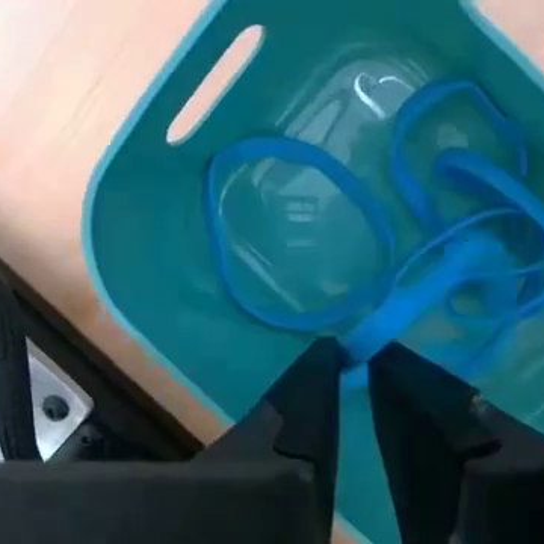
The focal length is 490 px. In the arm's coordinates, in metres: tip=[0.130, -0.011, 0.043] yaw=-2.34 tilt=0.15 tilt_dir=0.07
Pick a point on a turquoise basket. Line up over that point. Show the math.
Turquoise basket: pixel (163, 197)
Going straight down, the gripper lands at: (352, 300)
Offset right in the image ≈ -0.049 m
Offset up in the image ≈ 0.035 m
Image right, in the arm's axes = (cos(yaw), sin(yaw)) = (cos(-2.34), sin(-2.34)) = (-0.696, -0.718)
Image up, in the arm's axes = (-sin(yaw), cos(yaw)) = (0.718, -0.696)
Move = offset right * image right + offset up * image up = -0.049 * (-0.696, -0.718) + 0.035 * (0.718, -0.696) = (0.059, 0.011) m
Target = tip + move = (0.130, -0.011) + (0.059, 0.011) = (0.189, 0.000) m
Length of the move = sqrt(0.059^2 + 0.011^2) = 0.060 m
Already lined up (within 0.02 m)? 0.060 >= 0.02, so no
